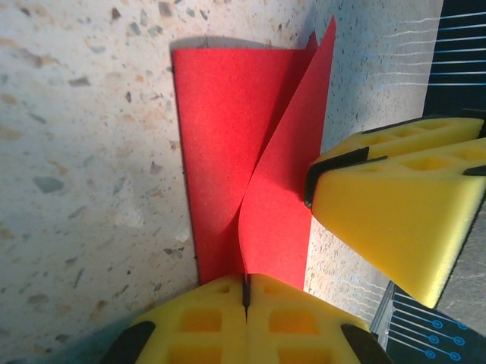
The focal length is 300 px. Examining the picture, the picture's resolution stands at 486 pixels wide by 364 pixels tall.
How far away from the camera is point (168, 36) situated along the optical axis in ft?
0.203

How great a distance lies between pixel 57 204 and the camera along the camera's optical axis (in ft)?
0.163

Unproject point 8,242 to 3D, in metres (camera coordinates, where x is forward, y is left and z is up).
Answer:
(0.045, 0.036, -0.009)

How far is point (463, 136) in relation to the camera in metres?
0.101

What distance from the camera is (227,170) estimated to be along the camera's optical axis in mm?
83

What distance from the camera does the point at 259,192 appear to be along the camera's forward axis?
96 mm

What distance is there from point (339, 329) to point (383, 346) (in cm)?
71.9

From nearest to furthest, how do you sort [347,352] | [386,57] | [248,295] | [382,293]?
[347,352]
[248,295]
[386,57]
[382,293]

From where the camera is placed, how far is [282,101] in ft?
0.324

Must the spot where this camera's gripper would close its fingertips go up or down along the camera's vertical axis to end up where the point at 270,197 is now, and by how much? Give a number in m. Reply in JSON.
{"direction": "up", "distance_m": 0.029}

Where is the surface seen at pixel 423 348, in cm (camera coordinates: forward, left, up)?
(61.8, -38.1, -35.4)

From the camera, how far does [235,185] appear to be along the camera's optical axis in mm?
87

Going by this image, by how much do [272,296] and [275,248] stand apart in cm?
3.8

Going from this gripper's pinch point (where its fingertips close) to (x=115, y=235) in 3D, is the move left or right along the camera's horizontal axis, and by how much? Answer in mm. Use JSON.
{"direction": "left", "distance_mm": 27}

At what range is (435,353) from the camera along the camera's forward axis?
23.94 inches

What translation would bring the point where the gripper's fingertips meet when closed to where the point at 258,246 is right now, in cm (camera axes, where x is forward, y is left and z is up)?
(0.8, -0.4, 1.2)

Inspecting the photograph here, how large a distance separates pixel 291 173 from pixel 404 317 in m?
0.679

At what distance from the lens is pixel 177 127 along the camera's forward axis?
0.224 feet

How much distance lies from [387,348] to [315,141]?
727mm

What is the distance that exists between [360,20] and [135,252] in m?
0.163

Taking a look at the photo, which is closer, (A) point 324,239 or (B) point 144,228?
(B) point 144,228

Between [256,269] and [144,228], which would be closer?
[144,228]

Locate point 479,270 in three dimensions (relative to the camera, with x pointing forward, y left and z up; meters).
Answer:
(0.070, -0.057, -0.021)

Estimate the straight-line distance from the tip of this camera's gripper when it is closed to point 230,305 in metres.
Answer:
0.025

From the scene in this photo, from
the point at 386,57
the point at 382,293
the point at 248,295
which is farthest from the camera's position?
the point at 382,293

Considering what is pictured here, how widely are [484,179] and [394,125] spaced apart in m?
0.062

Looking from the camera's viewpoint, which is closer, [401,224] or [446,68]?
[401,224]
